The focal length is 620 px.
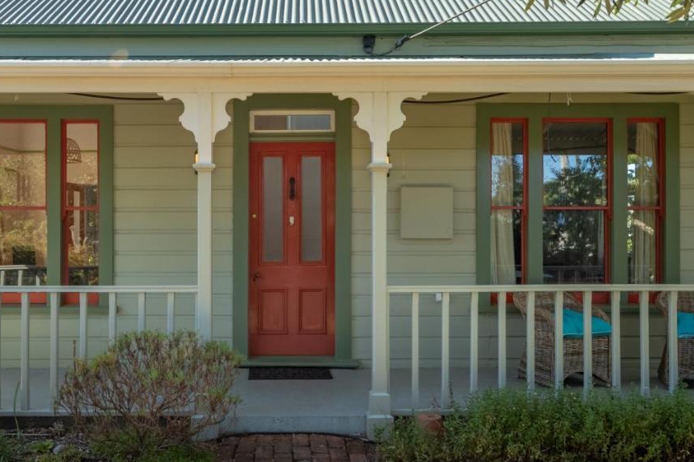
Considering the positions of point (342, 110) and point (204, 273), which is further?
point (342, 110)

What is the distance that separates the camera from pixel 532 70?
4287mm

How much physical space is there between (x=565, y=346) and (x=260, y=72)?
10.5ft

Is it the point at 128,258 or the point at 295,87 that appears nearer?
the point at 295,87

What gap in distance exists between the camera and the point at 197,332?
4.08 meters

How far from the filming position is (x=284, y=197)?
229 inches

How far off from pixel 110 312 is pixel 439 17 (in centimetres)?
412

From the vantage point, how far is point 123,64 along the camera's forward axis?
4.01 m

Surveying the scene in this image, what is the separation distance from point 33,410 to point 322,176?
10.2ft

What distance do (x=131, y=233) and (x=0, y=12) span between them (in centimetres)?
267

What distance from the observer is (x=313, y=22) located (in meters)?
5.82

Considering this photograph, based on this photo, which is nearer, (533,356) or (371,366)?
(533,356)

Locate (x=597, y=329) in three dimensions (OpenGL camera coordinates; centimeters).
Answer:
(198, -78, -511)

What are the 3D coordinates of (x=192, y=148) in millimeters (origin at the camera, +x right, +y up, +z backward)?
(-1435, 765, -5695)

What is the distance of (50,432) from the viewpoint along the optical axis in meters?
4.22

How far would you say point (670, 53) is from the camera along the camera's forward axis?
6.05 meters

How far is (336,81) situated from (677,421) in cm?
301

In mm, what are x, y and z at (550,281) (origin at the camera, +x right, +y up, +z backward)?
(1877, -465, -5931)

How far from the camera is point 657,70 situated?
434 centimetres

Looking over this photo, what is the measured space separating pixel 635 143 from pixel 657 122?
0.27 meters

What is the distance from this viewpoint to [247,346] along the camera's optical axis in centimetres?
566
